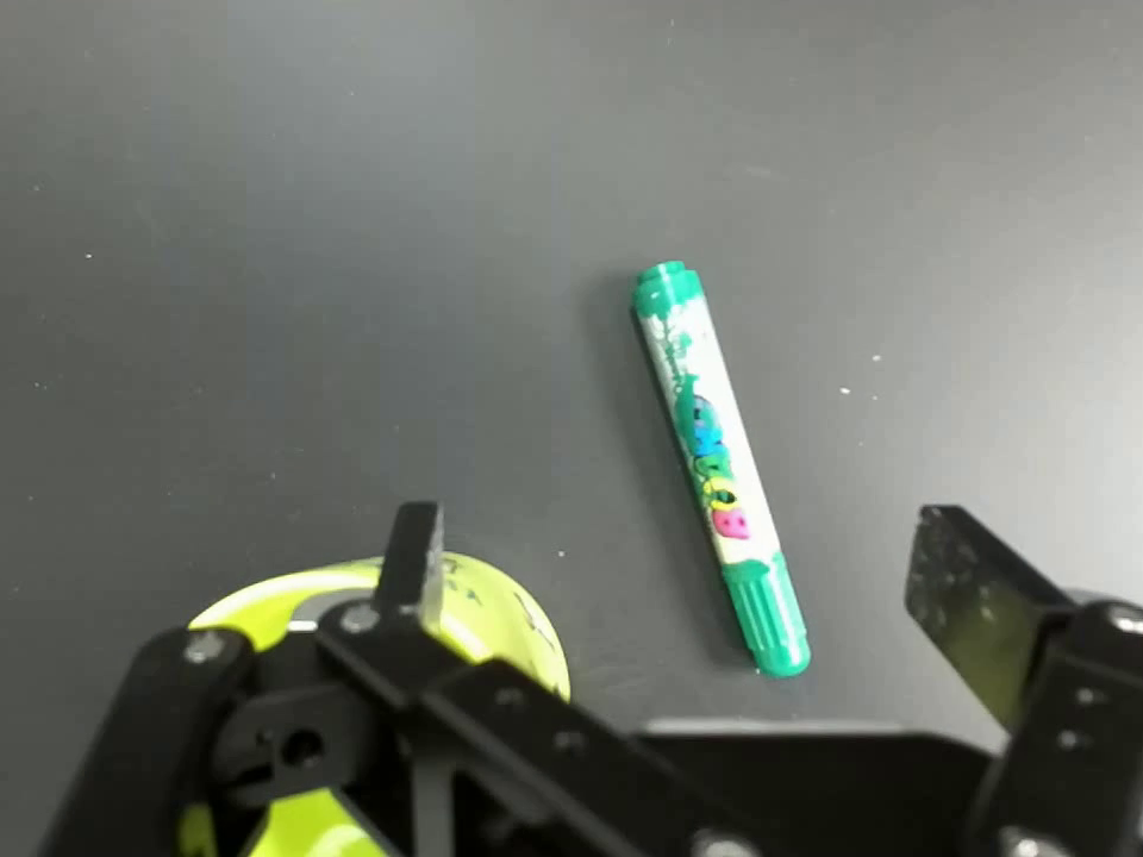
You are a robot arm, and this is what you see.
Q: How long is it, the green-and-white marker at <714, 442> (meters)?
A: 0.121 m
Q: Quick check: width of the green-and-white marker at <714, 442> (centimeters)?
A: 1.9 cm
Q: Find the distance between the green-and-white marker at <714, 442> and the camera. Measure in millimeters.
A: 244 mm
